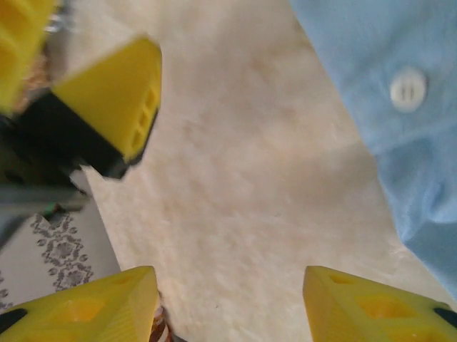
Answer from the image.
how much to nudge the hand left or right for the white button
(in centimetres)
Answer: Right by 7.9 centimetres.
How much reach is still needed along the approach axis to get level with the white button, in centimetres?
Answer: 5.8 centimetres.
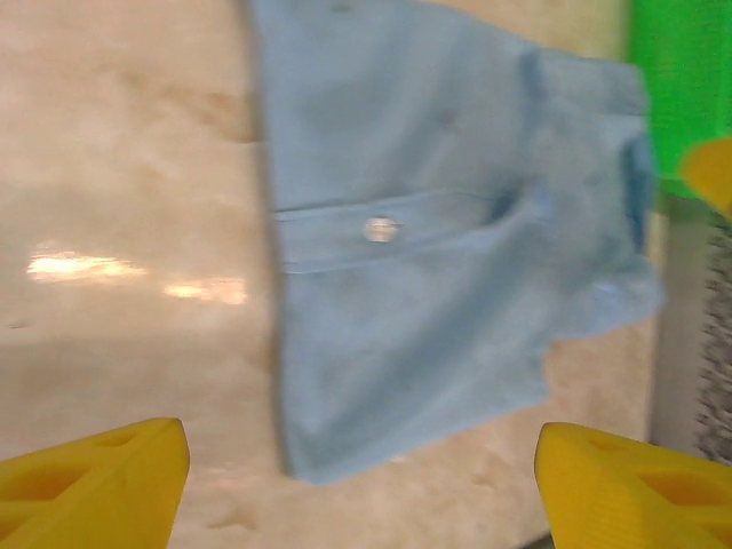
how much to nudge the hand left or right for the light blue shirt at (x=423, y=263)
(in centimetres)
Answer: Right by 3.3 centimetres.
How much reach is still needed along the approach axis to get level with the light blue shirt at (x=423, y=263), in centimetres?
Answer: 15.2 centimetres.
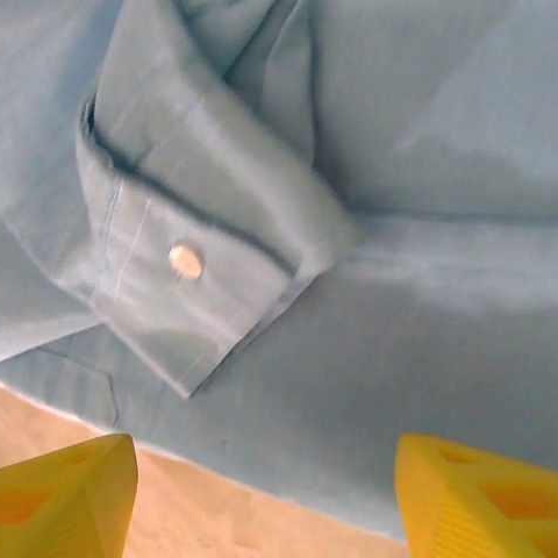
how much to nudge the hand left or right for the buttoned cuff
(in centimetres)
Answer: Left by 2.3 centimetres.
How much reach is still needed along the approach axis to get level with the buttoned cuff, in centimetres?
Answer: 5.6 centimetres.
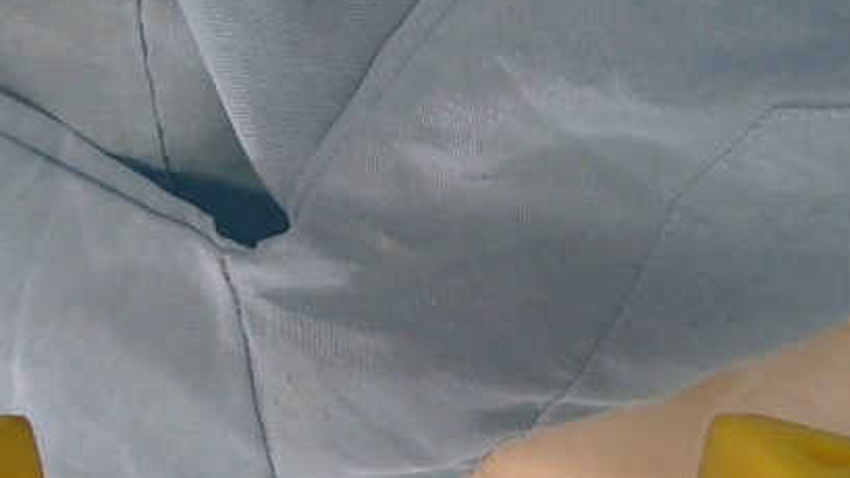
how much to nudge the hand left or right for the cloth at (x=385, y=57)
(in centimetres)
Answer: Right by 0.4 centimetres.
How much reach is still needed along the approach axis to get level with the cloth at (x=385, y=57), in centimetres?
Answer: 10.2 centimetres.
